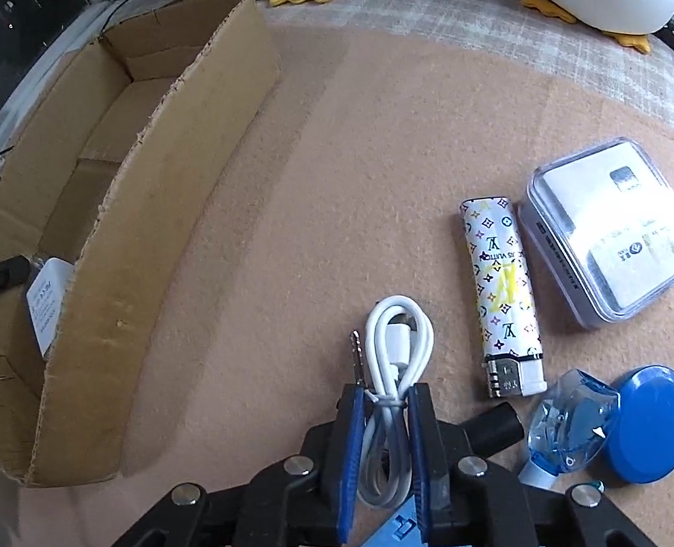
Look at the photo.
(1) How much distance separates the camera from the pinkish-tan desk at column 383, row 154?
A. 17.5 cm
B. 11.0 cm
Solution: A
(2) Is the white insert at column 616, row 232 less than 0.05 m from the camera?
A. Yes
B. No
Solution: B
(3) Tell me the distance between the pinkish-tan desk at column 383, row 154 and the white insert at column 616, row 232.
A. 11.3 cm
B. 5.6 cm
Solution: A
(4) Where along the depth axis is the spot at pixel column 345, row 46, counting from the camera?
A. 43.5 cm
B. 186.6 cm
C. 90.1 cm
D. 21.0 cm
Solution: D
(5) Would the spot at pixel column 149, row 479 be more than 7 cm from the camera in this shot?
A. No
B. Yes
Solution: B
